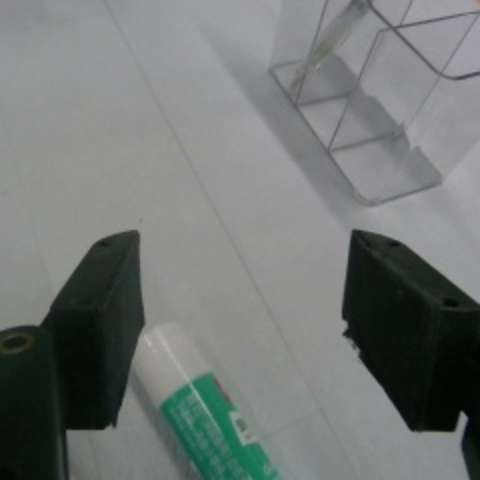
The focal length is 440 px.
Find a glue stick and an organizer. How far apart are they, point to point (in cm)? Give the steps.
Glue stick: pixel (203, 411), depth ≈ 15.6 cm
Organizer: pixel (425, 103), depth ≈ 18.0 cm
Offset across the image ≈ 15.0 cm
Depth offset = 18.0 − 15.6 = 2.4 cm
Distance = √(offset across the image² + depth offset²) = √(15.0² + 2.4²) = 15.2 cm
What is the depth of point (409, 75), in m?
0.18
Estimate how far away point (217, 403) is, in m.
0.16
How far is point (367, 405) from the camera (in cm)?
18.6
